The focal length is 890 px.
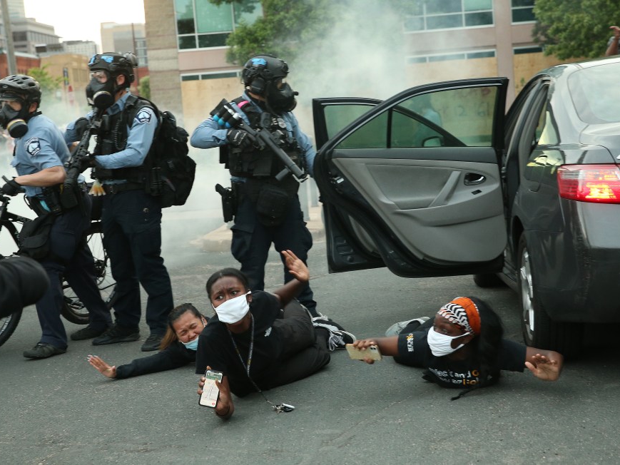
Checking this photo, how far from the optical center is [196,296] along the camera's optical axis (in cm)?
782

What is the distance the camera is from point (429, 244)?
5.34 meters

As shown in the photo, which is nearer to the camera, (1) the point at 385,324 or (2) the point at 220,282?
(2) the point at 220,282

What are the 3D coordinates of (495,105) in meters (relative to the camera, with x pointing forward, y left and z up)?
(5.35, -1.12, 0.76)

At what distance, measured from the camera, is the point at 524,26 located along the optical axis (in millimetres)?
33181

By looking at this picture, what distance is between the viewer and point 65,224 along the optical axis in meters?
6.09

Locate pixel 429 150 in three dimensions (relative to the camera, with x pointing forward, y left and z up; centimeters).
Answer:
(537, -72, 50)

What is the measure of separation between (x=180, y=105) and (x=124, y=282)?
30.7 metres

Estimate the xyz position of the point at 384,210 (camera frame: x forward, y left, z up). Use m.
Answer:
(5.39, -0.46, 0.14)

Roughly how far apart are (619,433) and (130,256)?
3.61m

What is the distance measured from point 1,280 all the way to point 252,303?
182 cm

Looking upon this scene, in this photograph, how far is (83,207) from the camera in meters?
6.20

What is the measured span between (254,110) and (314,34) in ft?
73.7

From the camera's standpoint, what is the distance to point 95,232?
6.79 metres

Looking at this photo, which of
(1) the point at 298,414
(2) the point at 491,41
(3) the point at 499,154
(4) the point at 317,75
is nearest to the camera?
(1) the point at 298,414

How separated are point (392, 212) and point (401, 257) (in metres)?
0.29

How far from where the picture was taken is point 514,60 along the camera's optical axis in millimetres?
33400

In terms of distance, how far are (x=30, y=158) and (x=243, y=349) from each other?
2399 millimetres

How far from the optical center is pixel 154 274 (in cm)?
598

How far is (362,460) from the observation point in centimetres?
365

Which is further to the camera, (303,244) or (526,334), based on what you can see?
(303,244)

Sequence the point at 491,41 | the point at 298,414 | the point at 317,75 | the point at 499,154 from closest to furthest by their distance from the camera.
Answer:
the point at 298,414
the point at 499,154
the point at 317,75
the point at 491,41

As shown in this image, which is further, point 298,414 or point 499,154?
point 499,154
